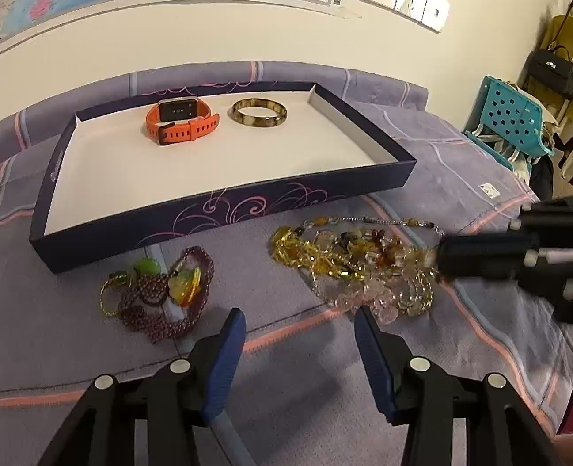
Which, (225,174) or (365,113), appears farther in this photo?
(365,113)

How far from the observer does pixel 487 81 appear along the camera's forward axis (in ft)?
1.911

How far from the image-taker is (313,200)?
19.3 centimetres

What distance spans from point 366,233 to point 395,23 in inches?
18.11

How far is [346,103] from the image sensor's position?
0.285m

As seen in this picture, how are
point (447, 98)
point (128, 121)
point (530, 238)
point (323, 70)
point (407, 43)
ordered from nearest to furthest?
1. point (530, 238)
2. point (128, 121)
3. point (323, 70)
4. point (407, 43)
5. point (447, 98)

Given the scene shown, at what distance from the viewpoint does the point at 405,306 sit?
0.481 feet

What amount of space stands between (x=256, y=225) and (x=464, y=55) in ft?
2.418

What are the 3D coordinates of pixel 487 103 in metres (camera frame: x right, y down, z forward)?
(0.633, -0.425, 0.619)

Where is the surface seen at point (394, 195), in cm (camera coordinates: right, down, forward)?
(9.6, -3.4, 22.7)

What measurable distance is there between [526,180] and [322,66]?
0.791 meters

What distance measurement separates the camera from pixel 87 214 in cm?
15.5

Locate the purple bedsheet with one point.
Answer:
[55, 349]

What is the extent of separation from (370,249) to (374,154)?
138 mm

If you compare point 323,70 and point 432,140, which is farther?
point 323,70

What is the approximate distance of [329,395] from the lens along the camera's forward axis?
11.0 centimetres

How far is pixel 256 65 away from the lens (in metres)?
0.329

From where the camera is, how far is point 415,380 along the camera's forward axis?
6.6cm
